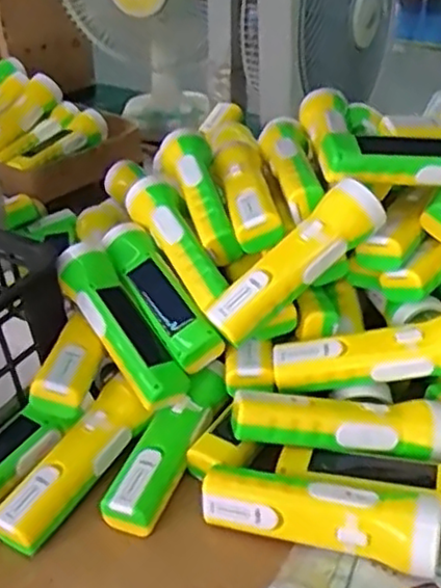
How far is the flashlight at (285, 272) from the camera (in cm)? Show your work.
Endpoints: (214, 326), (373, 193)
True size ≈ 17.4 cm
Apparent size = sqrt((373 - 214)^2 + (326 - 193)^2) = 207 px
Focal length ≈ 710 px
Depth = focal length * true size / apparent size = 710 * 17.4 / 207 = 59.7 cm
